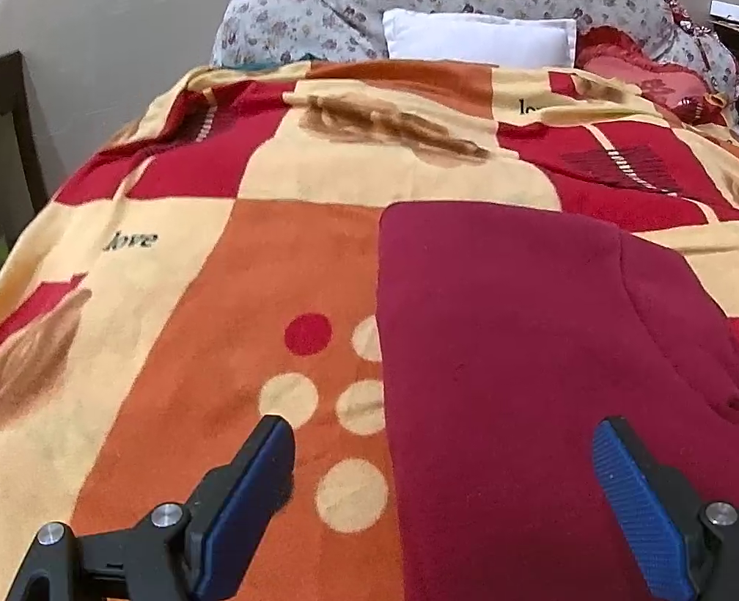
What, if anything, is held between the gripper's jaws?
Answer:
Nothing
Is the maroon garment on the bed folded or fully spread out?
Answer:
Folded
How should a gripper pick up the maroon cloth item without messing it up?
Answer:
Grip the layers together and lift gently
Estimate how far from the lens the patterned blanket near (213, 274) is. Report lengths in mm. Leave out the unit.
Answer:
295
